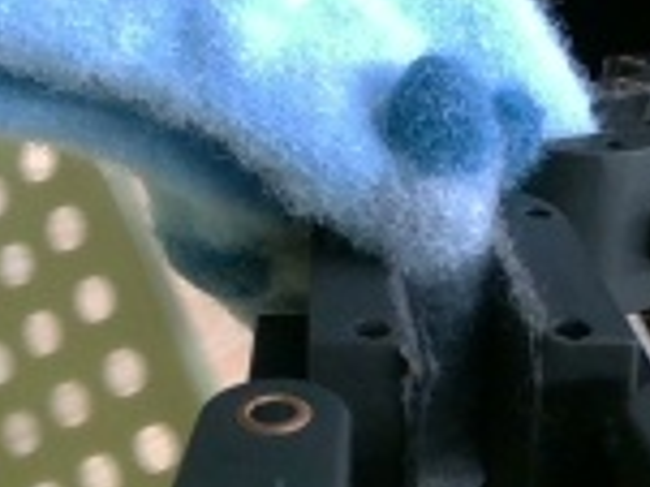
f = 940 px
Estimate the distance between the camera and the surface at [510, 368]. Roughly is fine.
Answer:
About 80 millimeters from the camera.
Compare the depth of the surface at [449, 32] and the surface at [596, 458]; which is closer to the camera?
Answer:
The surface at [596, 458] is the nearer one.
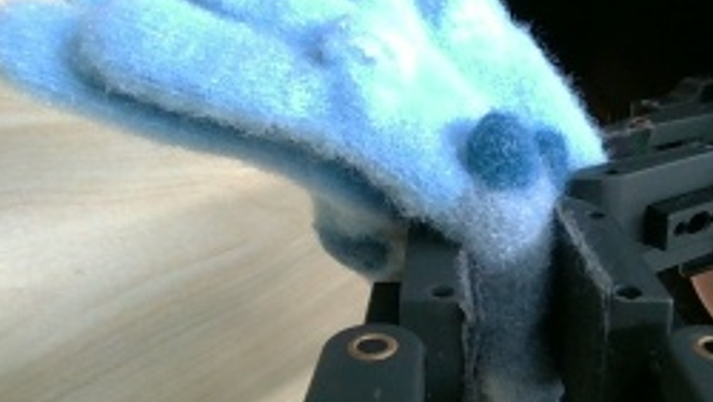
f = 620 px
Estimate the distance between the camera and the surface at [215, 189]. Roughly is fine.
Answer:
About 244 millimeters from the camera.
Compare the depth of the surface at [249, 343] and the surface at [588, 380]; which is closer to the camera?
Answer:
The surface at [588, 380] is the nearer one.
